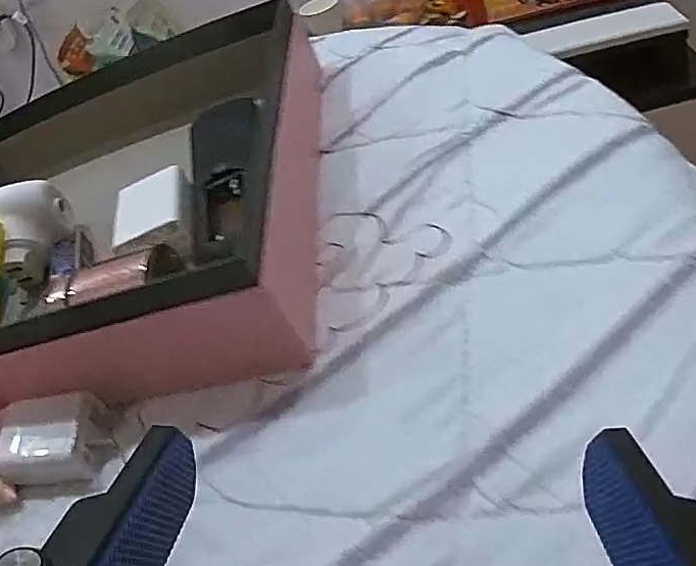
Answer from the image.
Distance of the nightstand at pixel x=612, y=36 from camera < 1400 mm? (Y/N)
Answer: Y.
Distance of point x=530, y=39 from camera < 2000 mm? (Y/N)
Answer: Y.
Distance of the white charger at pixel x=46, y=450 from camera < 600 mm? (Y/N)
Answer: Y.
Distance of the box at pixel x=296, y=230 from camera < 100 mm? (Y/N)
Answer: N.
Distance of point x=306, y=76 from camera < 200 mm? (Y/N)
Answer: N.
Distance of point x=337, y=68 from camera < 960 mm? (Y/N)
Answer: Y.
